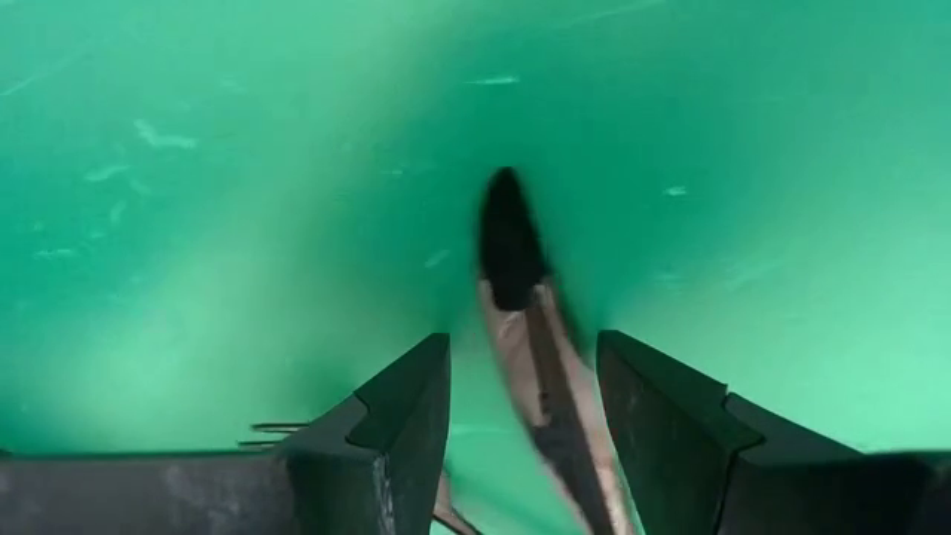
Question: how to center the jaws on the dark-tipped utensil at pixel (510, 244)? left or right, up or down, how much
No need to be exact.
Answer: Shift 0 in left and 1 in up.

